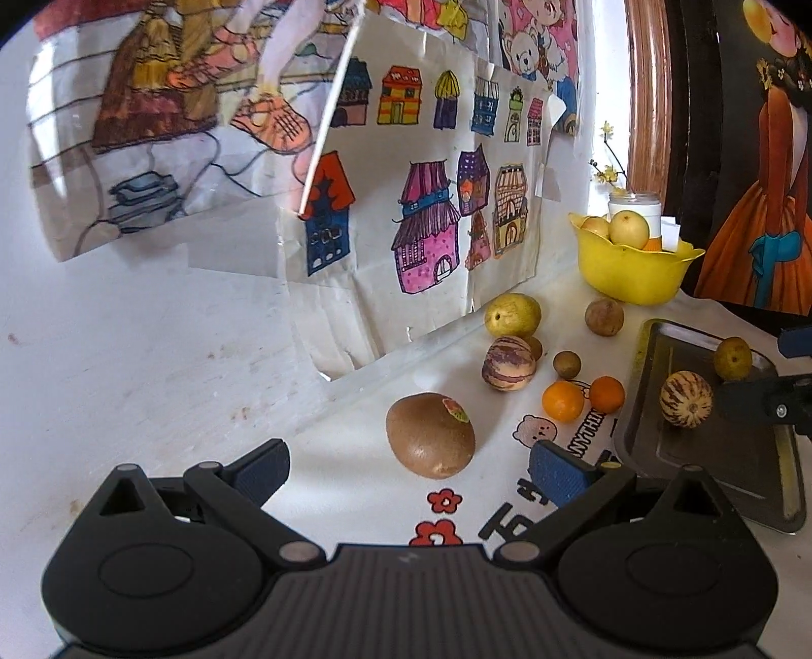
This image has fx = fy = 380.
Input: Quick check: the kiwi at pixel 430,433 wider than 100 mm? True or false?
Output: False
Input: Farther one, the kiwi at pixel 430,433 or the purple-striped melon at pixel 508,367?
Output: purple-striped melon
